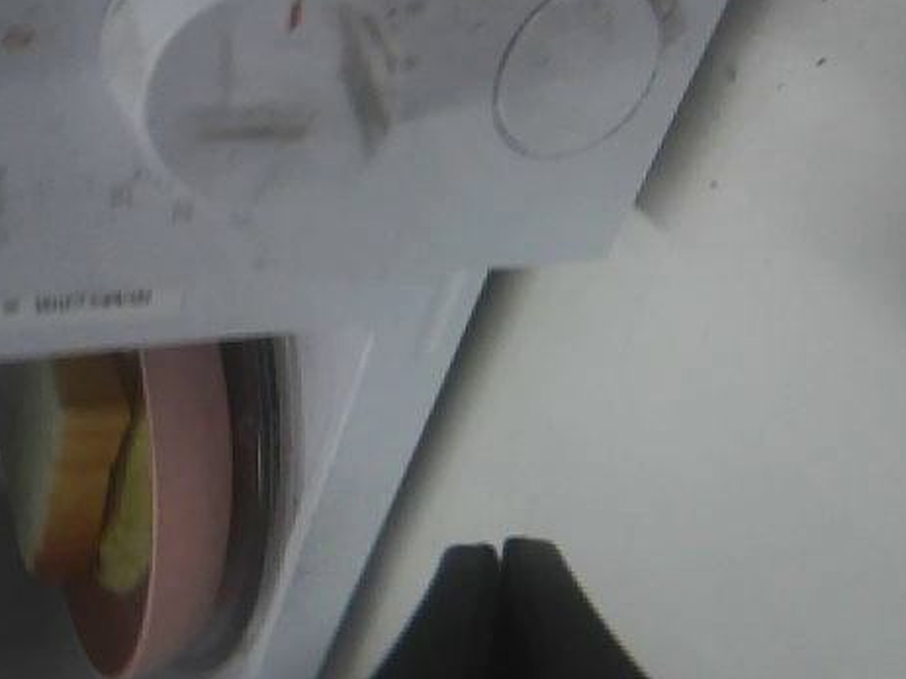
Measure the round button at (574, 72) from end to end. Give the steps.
True size ~ 3.4 cm
Edges: (507, 139), (647, 0)
Size in pixels = sqrt((647 - 507)**2 + (139 - 0)**2) = 197 px
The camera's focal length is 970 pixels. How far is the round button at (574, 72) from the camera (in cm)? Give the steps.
Depth = focal length * true size / size in pixels = 970 * 3.4 / 197 = 16.7 cm
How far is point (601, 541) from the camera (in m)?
0.259
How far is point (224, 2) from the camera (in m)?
0.118
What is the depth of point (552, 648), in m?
0.090
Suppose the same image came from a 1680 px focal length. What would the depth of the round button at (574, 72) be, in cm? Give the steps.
Depth = focal length * true size / size in pixels = 1680 * 3.4 / 197 = 29.0 cm
